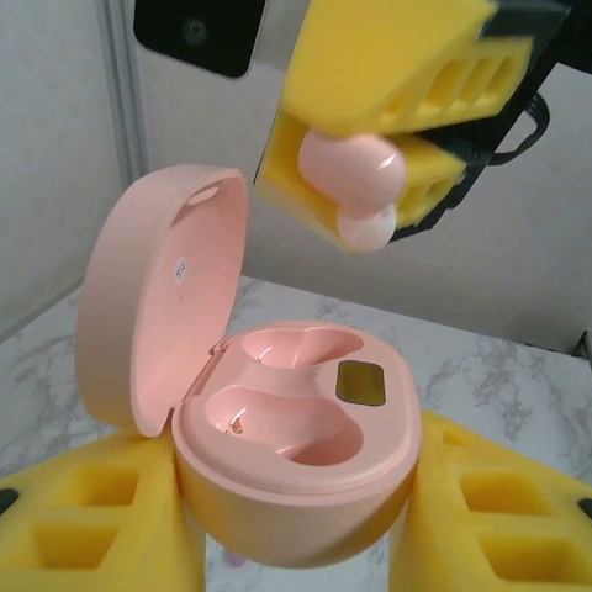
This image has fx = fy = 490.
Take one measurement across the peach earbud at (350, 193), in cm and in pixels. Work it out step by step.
Physical size ~ 2.2 cm
Opposite edges: (347, 246), (354, 136)
Size in pixels = sqrt((354 - 347)**2 + (246 - 136)**2) = 110 px
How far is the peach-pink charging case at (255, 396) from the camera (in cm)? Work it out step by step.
Physical size ~ 5.8 cm
Opposite edges: (105, 223), (378, 537)
Size in pixels = sqrt((378 - 105)**2 + (537 - 223)**2) = 416 px
Distance from the camera = focal length * physical size / size in pixels = 490 * 5.8 / 416 = 6.8 cm
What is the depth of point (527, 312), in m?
0.71
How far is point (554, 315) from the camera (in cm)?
69.6
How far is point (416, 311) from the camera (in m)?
0.77
